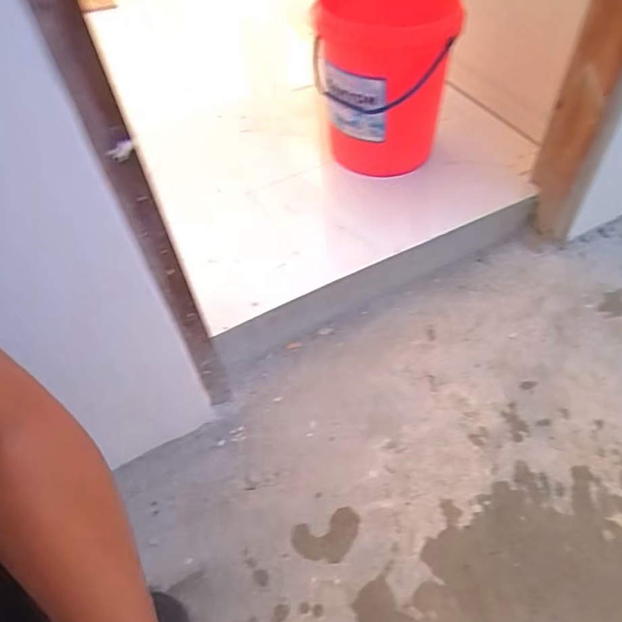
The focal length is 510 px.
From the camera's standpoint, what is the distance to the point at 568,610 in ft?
2.24

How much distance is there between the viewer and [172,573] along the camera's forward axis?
30.54 inches

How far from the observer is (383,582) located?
0.73 meters

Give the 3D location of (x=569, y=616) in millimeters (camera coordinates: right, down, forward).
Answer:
(378, 447, 676)

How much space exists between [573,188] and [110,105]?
94.4cm

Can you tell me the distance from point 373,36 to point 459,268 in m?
0.49

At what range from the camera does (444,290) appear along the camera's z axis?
3.621 feet

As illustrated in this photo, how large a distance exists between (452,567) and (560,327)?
0.55 meters

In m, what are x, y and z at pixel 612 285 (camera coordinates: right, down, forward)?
(0.670, -0.055, 1.083)

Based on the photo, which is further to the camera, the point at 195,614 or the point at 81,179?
the point at 195,614

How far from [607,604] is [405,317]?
610 mm

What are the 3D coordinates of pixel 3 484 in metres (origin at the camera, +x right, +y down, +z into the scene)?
(-0.196, 0.112, 0.331)

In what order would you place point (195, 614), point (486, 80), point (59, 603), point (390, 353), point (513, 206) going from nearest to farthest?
1. point (59, 603)
2. point (195, 614)
3. point (390, 353)
4. point (513, 206)
5. point (486, 80)

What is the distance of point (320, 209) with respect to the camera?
1.22 meters

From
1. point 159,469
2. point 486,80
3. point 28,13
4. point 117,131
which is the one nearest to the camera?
point 28,13

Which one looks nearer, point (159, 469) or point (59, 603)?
point (59, 603)

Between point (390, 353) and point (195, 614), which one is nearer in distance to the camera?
point (195, 614)

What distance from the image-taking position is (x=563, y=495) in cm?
79.7

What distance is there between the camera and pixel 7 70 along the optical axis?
1.523 ft

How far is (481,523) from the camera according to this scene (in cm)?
77.9

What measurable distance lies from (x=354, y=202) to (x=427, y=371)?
0.50 m

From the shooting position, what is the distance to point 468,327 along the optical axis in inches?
40.48

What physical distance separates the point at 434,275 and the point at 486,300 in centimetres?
12.6
